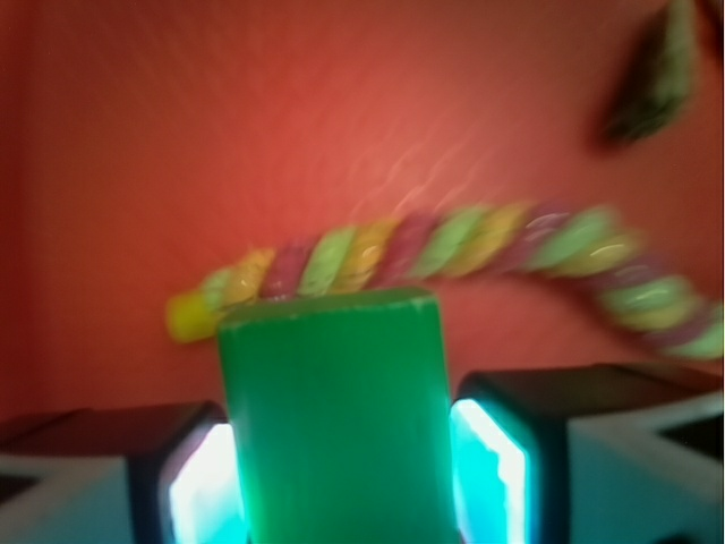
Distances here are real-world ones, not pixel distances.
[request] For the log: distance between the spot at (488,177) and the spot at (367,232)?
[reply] ~4 centimeters
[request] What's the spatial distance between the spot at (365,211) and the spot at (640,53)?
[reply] ~9 centimeters
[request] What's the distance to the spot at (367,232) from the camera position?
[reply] ~8 centimeters
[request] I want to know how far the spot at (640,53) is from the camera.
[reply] ~9 centimeters
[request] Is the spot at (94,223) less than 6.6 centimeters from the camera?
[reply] nope
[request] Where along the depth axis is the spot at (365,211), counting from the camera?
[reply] ~9 centimeters
